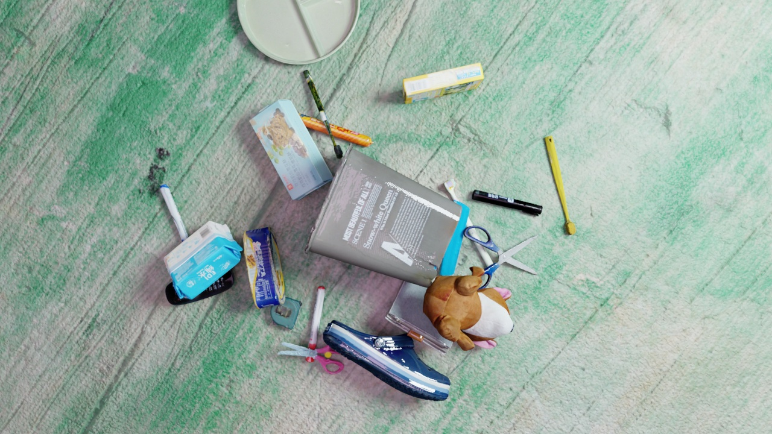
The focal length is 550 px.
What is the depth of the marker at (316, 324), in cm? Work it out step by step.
Edges: (321, 286), (309, 362)
True span across the line of sight: about 14.8 cm
Span in pixels = sqrt((321 - 309)^2 + (362 - 286)^2) = 77 px
Depth = focal length * true span / span in pixels = 550 * 14.8 / 77 = 105.7 cm
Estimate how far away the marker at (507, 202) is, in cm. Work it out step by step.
Edges: (471, 194), (542, 211)
True span across the line of sight: about 13.6 cm
Span in pixels = sqrt((542 - 471)^2 + (211 - 194)^2) = 73 px
Depth = focal length * true span / span in pixels = 550 * 13.6 / 73 = 102.5 cm
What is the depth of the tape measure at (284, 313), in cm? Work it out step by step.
Edges: (289, 297), (279, 325)
True span across the line of sight: about 5.6 cm
Span in pixels = sqrt((289 - 279)^2 + (325 - 297)^2) = 30 px
Depth = focal length * true span / span in pixels = 550 * 5.6 / 30 = 102.7 cm
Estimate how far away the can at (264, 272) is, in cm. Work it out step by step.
Edges: (257, 229), (271, 306)
True span across the line of sight: about 14.5 cm
Span in pixels = sqrt((271 - 257)^2 + (306 - 229)^2) = 78 px
Depth = focal length * true span / span in pixels = 550 * 14.5 / 78 = 102.2 cm
